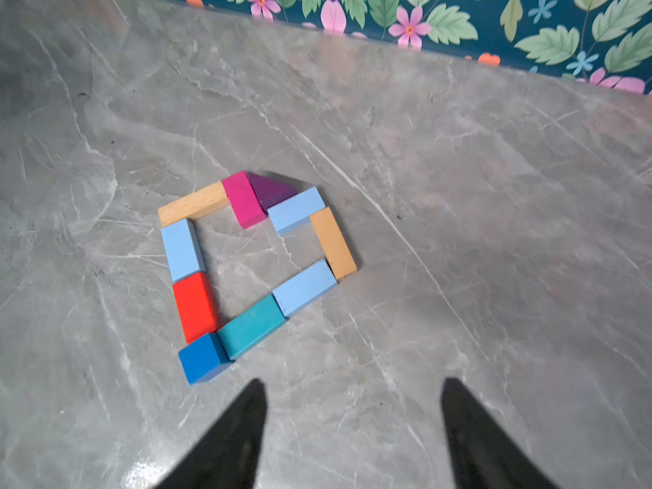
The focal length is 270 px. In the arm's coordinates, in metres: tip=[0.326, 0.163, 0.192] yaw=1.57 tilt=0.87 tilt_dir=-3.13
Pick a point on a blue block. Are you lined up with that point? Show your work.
Blue block: pixel (313, 282)
Where the gripper would land if it went straight down: (342, 379)
Offset right in the image ≈ -0.030 m
Offset up in the image ≈ 0.085 m
Image right, in the arm's axes = (cos(yaw), sin(yaw)) = (cos(1.57), sin(1.57)) = (0.001, 1.000)
Image up, in the arm's axes = (-sin(yaw), cos(yaw)) = (-1.000, 0.001)
Move = offset right × image right + offset up × image up = -0.030 × (0.001, 1.000) + 0.085 × (-1.000, 0.001) = (-0.085, -0.030) m
Target = tip + move = (0.326, 0.163) + (-0.085, -0.030) = (0.241, 0.133) m
Distance to move = √((-0.085)² + (-0.030)²) = 0.090 m
Lined up (within 0.02 m)? 0.090 ≥ 0.02, so no
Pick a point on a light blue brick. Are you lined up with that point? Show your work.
Light blue brick: pixel (180, 240)
Where the gripper would land if it went straight down: (342, 379)
Offset right in the image ≈ -0.178 m
Offset up in the image ≈ 0.127 m
Image right, in the arm's axes = (cos(yaw), sin(yaw)) = (cos(1.57), sin(1.57)) = (0.001, 1.000)
Image up, in the arm's axes = (-sin(yaw), cos(yaw)) = (-1.000, 0.001)
Move = offset right × image right + offset up × image up = -0.178 × (0.001, 1.000) + 0.127 × (-1.000, 0.001) = (-0.127, -0.178) m
Target = tip + move = (0.326, 0.163) + (-0.127, -0.178) = (0.199, -0.015) m
Distance to move = √((-0.127)² + (-0.178)²) = 0.219 m
Lined up (within 0.02 m)? 0.219 ≥ 0.02, so no
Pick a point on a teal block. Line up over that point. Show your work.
Teal block: pixel (240, 335)
Where the gripper would land if it went straight down: (342, 379)
Offset right in the image ≈ -0.100 m
Offset up in the image ≈ 0.036 m
Image right, in the arm's axes = (cos(yaw), sin(yaw)) = (cos(1.57), sin(1.57)) = (0.001, 1.000)
Image up, in the arm's axes = (-sin(yaw), cos(yaw)) = (-1.000, 0.001)
Move = offset right × image right + offset up × image up = -0.100 × (0.001, 1.000) + 0.036 × (-1.000, 0.001) = (-0.036, -0.100) m
Target = tip + move = (0.326, 0.163) + (-0.036, -0.100) = (0.290, 0.063) m
Distance to move = √((-0.036)² + (-0.100)²) = 0.106 m
Lined up before the move (within 0.02 m)? 0.106 ≥ 0.02, so no
